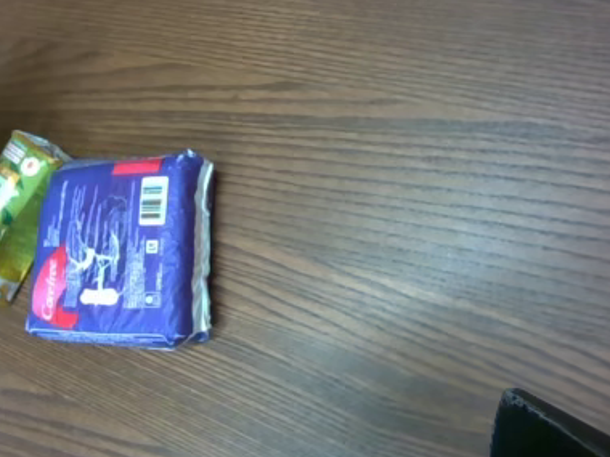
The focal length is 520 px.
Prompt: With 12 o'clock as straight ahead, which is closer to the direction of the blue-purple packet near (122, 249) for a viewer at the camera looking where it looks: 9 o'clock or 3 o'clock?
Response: 9 o'clock

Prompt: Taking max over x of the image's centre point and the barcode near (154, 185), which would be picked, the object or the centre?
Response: the centre

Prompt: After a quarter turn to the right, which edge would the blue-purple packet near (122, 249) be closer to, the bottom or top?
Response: top

